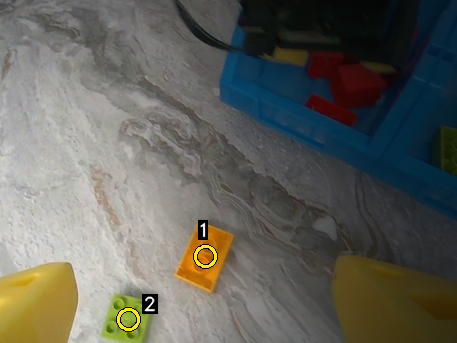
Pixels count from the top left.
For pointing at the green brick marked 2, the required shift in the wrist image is down.
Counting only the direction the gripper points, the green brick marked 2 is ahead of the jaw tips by 115 millimetres.
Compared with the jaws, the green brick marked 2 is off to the left.
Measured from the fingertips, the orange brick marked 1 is 200 millimetres away.
